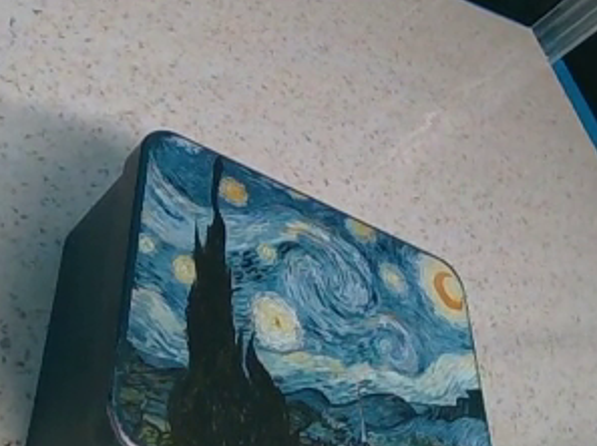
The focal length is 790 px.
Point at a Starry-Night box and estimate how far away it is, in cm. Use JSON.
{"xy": [256, 352], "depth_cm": 27.3}
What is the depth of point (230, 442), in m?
0.248
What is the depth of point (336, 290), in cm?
31.5
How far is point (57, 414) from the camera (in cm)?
26.4
